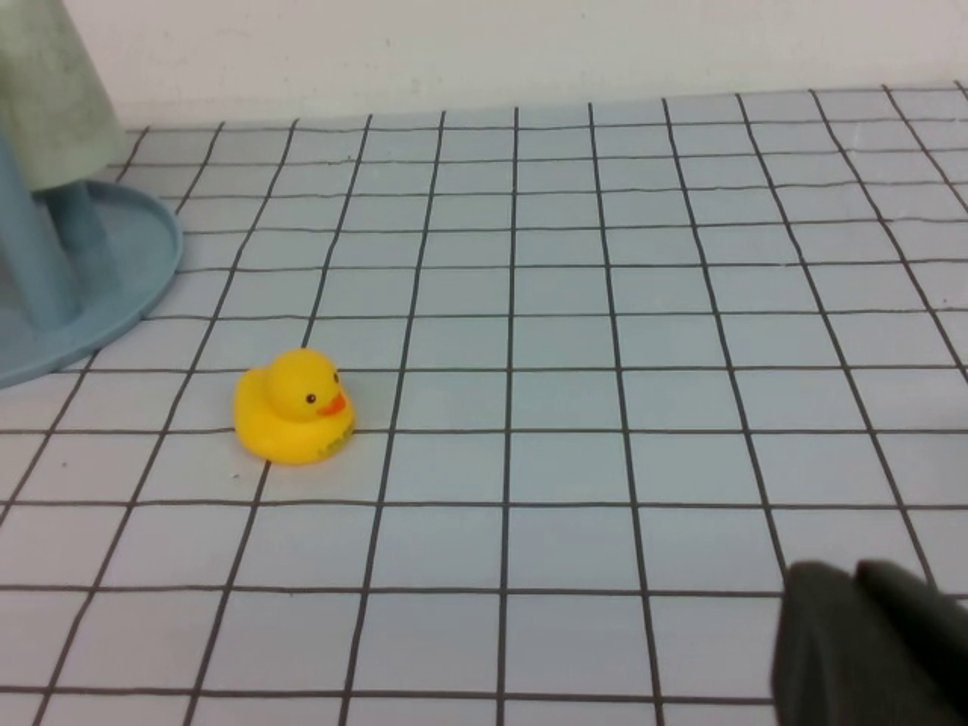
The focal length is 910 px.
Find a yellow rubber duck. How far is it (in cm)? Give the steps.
Location: (294, 409)
Endpoints: (238, 434), (342, 389)
Apparent size = √((342 - 238)² + (434 - 389)²) = 113 px
True size ≈ 3.8 cm
Distance from the camera = focal length · true size / apparent size = 910 · 3.8 / 113 = 30.6 cm
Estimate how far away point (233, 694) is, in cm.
24.5
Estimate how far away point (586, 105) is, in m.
0.49
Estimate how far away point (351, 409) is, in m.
0.31
